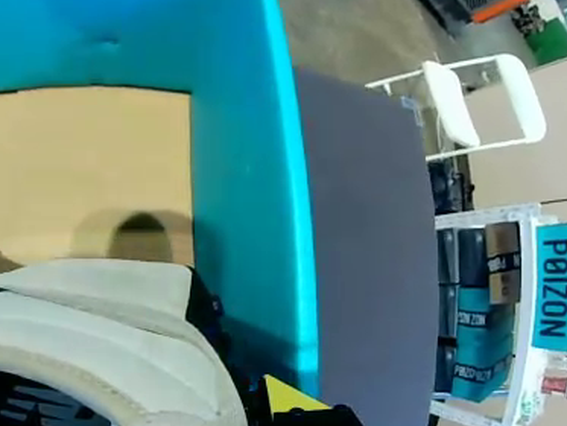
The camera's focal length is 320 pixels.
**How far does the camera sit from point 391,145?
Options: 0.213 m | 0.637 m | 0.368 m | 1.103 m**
0.368 m

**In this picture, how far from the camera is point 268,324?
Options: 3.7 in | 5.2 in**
5.2 in

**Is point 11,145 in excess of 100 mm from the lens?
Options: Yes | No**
Yes

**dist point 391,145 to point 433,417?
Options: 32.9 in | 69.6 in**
69.6 in

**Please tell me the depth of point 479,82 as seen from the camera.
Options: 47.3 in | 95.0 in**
95.0 in

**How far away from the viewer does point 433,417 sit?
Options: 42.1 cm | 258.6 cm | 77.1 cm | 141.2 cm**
141.2 cm

